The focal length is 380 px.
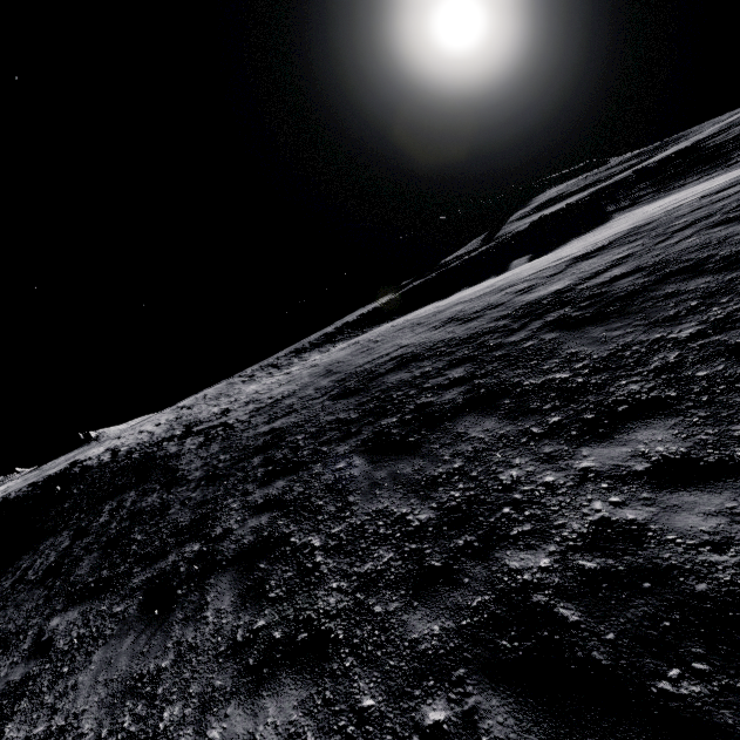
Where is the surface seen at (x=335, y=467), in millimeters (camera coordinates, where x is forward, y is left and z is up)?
(6523, 601, -1704)

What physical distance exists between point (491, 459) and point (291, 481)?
3.90 metres

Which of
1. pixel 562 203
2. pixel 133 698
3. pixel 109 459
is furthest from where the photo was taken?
pixel 562 203

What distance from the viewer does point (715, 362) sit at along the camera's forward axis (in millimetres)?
4035

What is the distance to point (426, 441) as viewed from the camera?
5.73 m

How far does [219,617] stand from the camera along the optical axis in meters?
4.52

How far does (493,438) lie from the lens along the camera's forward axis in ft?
16.2

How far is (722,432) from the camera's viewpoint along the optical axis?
3246mm

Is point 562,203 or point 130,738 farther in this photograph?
point 562,203

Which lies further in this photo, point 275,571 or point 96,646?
point 96,646

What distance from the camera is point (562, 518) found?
130 inches

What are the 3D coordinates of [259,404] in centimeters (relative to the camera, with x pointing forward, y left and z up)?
(1550, 458, -143)

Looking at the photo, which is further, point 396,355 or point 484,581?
point 396,355

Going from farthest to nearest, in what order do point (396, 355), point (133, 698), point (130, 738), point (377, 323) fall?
point (377, 323)
point (396, 355)
point (133, 698)
point (130, 738)

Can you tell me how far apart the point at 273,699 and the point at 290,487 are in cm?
366

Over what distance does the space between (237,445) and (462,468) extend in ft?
26.8

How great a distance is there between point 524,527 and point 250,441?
8.73 metres

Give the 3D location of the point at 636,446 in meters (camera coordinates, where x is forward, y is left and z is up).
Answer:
(3.60, -2.54, -0.73)

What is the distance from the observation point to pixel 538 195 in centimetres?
7336

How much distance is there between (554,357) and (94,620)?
8.55 meters

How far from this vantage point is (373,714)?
8.86ft

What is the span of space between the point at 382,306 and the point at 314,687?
2721 cm

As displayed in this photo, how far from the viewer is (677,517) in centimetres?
280
